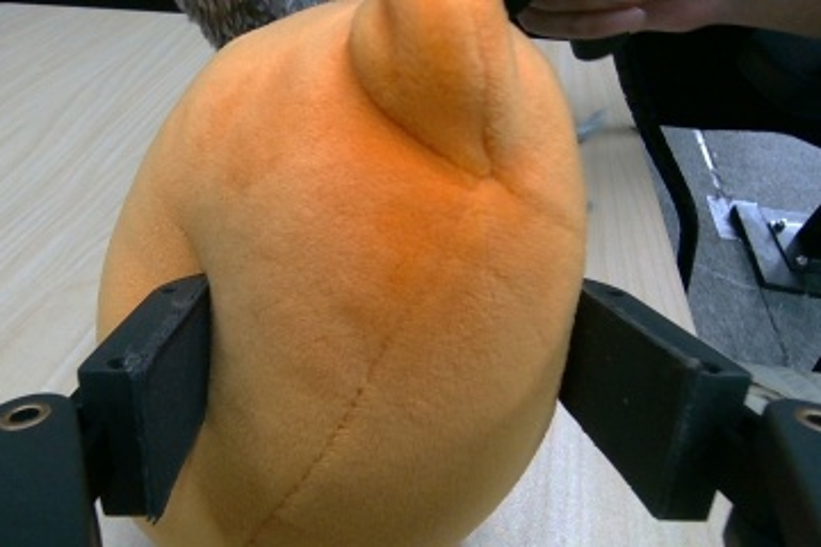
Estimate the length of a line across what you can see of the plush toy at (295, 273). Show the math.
Actual size ≈ 9.0 cm
Edge pixels: (103, 273), (582, 273)
Size in pixels = 582 − 103 = 479 px
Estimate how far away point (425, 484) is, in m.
0.08
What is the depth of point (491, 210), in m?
0.07
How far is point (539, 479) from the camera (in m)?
0.15
